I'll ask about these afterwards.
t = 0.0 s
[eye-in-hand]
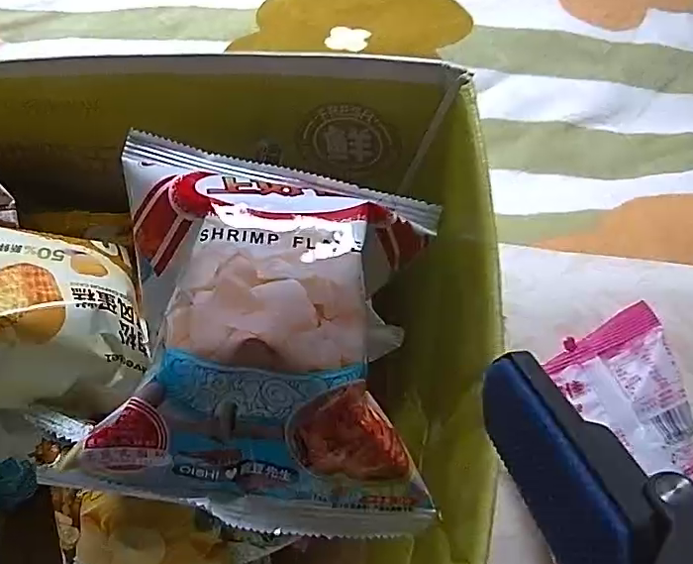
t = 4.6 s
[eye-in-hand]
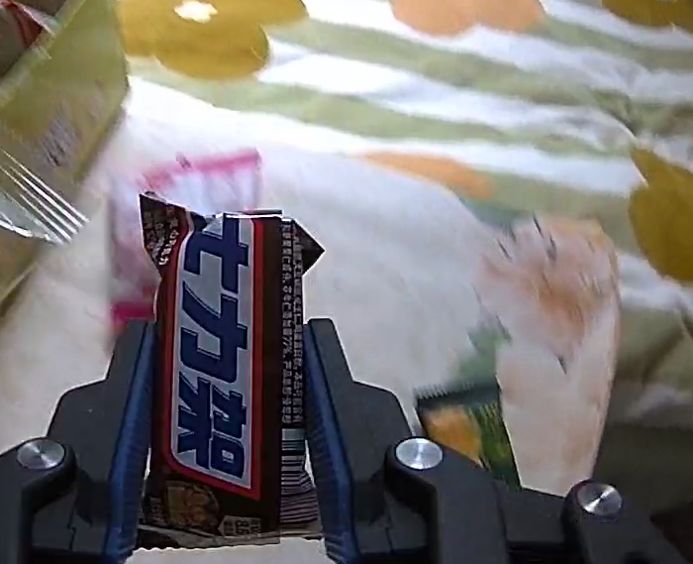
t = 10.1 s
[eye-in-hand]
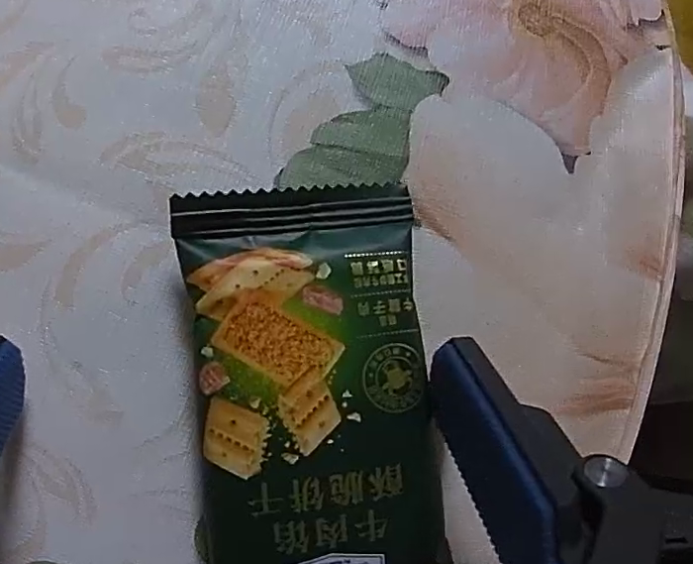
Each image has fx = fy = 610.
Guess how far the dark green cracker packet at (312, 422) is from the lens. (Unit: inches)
4.5 inches

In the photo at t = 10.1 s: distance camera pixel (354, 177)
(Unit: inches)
5.4 inches

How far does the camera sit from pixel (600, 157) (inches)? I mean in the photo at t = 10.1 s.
5.9 inches

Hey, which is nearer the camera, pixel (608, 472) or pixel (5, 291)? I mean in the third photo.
pixel (608, 472)

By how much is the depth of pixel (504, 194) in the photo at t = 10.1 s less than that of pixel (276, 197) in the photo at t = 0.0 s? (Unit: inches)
1.5 inches

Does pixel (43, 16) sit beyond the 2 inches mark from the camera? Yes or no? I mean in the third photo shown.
yes

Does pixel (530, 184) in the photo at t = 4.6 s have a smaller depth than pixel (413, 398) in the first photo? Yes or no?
no

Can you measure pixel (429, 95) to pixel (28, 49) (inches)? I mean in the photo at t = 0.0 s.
27.0 inches

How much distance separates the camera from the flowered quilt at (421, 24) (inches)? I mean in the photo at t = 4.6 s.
31.2 inches

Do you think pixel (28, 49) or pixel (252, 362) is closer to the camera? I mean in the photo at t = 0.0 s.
pixel (252, 362)

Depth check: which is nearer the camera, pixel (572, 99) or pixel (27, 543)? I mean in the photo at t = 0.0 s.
pixel (27, 543)

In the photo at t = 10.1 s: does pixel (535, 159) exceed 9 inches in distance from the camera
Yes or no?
no

